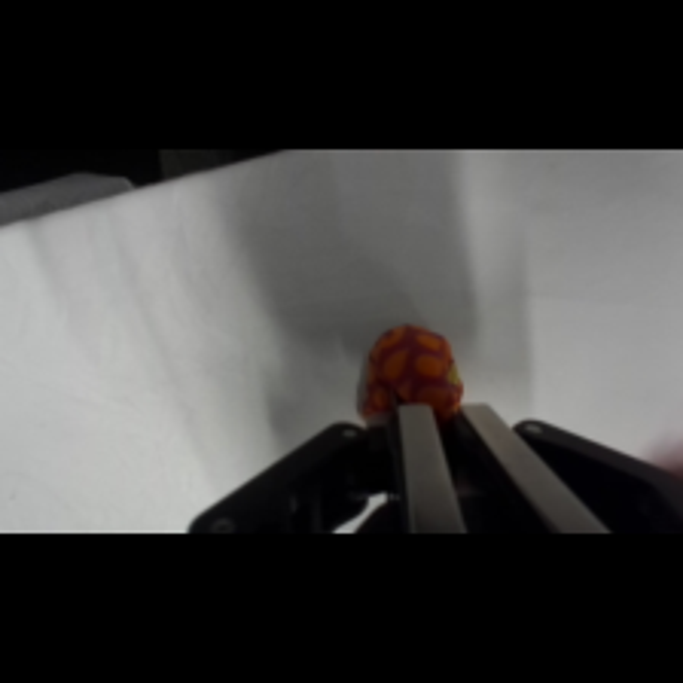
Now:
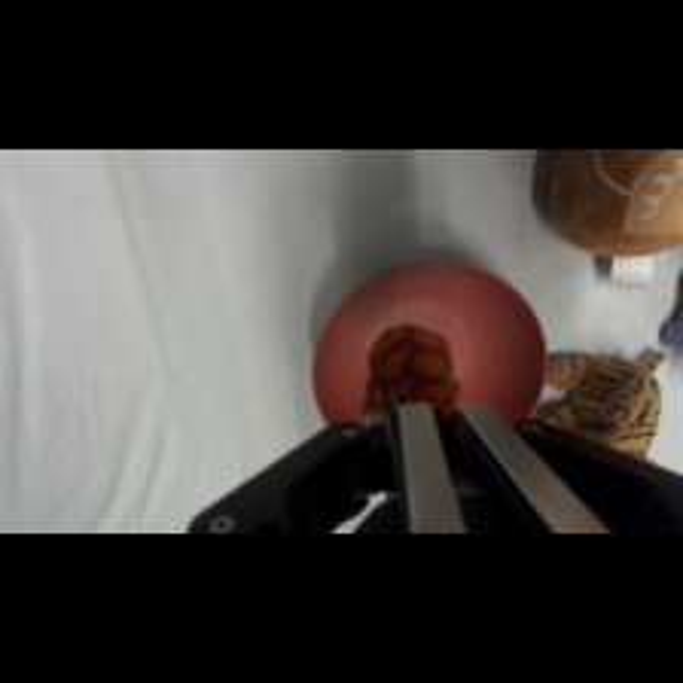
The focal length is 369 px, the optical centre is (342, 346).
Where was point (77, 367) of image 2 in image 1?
out of view
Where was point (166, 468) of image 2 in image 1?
out of view
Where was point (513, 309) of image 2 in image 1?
out of view
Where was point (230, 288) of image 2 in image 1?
out of view
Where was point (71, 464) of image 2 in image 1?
out of view
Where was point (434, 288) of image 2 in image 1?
out of view
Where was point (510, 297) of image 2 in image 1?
out of view
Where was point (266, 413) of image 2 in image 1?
out of view
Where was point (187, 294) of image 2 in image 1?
out of view
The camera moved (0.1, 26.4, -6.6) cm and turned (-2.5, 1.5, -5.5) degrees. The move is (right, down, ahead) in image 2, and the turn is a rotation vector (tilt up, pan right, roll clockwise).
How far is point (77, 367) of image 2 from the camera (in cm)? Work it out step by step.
Same point in image 1: out of view, so can't triangulate
Depth ≈ 34.6 cm
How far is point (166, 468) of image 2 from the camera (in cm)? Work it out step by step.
Same point in image 1: out of view, so can't triangulate
Depth ≈ 38.1 cm
